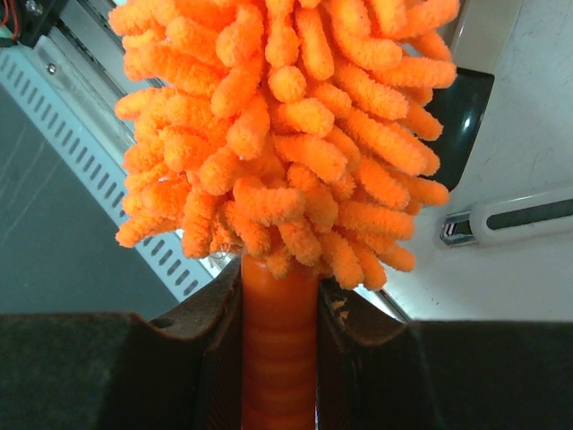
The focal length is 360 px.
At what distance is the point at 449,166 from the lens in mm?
168

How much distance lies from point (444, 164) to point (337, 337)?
0.128 m

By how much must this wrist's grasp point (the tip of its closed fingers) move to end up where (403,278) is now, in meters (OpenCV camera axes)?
(0.081, 0.022, 0.088)

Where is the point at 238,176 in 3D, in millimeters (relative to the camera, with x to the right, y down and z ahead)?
(-11, -10, 83)

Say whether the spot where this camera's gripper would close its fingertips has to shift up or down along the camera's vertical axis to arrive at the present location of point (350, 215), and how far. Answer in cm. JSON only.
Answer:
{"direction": "up", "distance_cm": 1.8}

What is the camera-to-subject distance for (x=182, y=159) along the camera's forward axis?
8.2 cm

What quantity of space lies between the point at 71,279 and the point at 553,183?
38.5 centimetres

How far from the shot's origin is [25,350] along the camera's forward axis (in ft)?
0.106

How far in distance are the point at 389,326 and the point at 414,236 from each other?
0.166m

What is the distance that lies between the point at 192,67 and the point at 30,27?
325 millimetres

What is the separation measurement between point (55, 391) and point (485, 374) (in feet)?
0.123

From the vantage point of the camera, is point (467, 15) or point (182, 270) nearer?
point (467, 15)

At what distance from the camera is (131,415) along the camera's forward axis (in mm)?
39

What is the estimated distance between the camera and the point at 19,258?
34.4 centimetres

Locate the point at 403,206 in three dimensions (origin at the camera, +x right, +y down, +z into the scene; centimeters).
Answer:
(3.1, -0.3, 9.3)

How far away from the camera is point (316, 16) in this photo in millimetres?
84

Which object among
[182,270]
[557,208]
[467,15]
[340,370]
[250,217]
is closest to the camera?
[340,370]

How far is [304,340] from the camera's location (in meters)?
0.106

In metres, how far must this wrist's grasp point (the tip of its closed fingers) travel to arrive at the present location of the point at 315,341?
0.050

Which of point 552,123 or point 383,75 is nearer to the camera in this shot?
point 383,75

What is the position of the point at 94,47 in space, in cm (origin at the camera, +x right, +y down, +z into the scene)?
(-16.2, -14.5, 29.7)

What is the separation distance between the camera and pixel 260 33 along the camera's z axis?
0.082 meters

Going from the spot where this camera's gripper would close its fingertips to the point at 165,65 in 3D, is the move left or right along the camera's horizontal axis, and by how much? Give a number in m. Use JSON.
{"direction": "left", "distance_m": 0.026}

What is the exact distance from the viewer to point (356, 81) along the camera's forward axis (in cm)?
8.9

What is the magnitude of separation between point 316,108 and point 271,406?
86 millimetres

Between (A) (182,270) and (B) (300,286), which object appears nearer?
(B) (300,286)

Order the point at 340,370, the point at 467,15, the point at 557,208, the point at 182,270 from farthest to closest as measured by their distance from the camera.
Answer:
the point at 182,270
the point at 557,208
the point at 467,15
the point at 340,370
